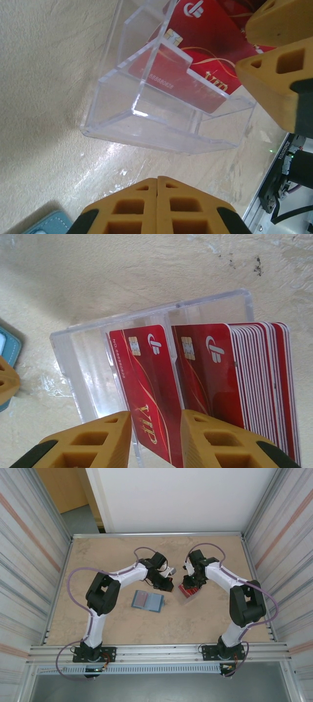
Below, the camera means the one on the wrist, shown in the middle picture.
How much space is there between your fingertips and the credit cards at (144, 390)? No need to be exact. roughly 1 inch
